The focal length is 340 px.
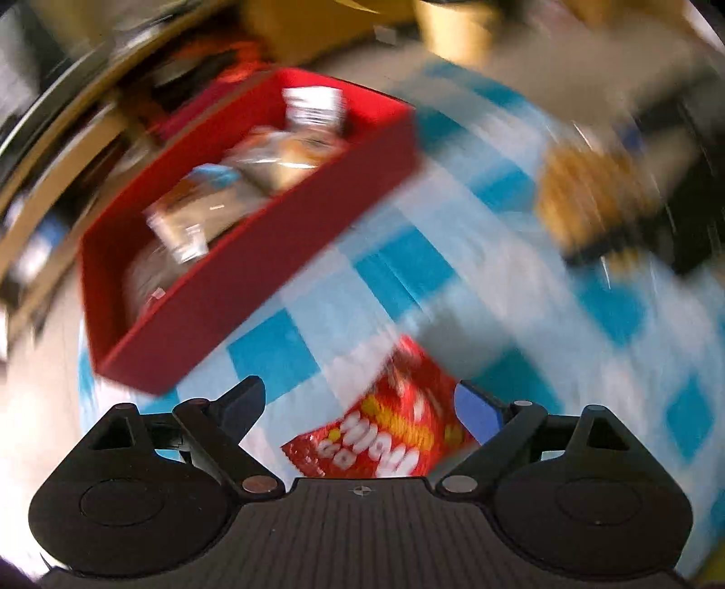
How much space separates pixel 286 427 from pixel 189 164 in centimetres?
27.0

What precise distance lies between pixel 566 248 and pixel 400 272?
0.118 meters

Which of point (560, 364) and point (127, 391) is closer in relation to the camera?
point (560, 364)

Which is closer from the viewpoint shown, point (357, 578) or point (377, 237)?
point (357, 578)

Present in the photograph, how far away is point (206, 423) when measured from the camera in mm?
83

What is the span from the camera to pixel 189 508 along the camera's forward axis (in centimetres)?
4.9

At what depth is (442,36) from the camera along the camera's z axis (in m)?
0.731

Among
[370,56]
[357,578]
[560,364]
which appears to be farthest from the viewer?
[370,56]

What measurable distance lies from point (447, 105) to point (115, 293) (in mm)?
378

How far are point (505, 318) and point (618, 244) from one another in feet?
0.323

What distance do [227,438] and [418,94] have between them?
38.0 centimetres

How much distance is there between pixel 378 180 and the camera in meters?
0.231

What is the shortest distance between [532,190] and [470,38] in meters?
0.820

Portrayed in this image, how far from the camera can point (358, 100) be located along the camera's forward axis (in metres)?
0.242

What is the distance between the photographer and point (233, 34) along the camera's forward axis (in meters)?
0.645

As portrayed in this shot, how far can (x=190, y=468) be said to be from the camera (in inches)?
2.39

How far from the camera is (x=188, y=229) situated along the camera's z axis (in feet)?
0.680

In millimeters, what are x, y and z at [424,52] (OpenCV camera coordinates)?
(201, -806, 842)

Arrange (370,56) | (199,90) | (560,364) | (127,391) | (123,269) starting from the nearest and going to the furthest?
(560,364) < (127,391) < (123,269) < (199,90) < (370,56)

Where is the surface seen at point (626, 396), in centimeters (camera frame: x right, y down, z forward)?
(17.3, 5.8, 16.5)

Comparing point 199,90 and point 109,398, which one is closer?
point 109,398

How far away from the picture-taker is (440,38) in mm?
747

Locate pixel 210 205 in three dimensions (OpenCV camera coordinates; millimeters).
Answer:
(-105, -70, 211)
